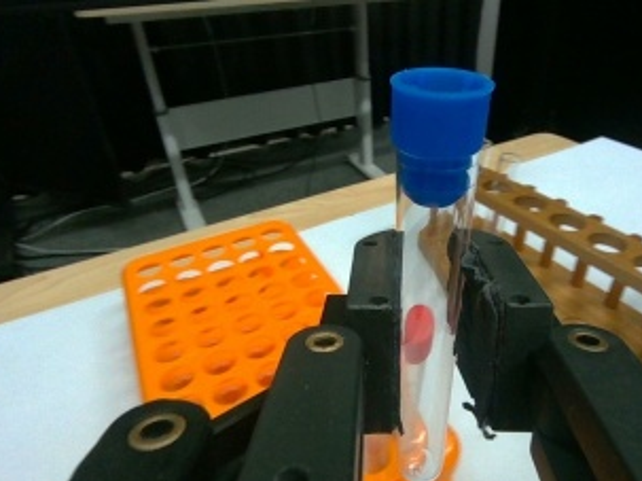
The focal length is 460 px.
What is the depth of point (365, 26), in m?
1.688
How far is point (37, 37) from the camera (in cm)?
128.0
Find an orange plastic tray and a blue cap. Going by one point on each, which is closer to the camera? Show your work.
Orange plastic tray: at (225, 293), depth ≈ 29.9 cm
Blue cap: at (439, 96), depth ≈ 5.8 cm
Compare the depths: 5.8 < 29.9
Closer: blue cap
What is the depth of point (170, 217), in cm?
174.8
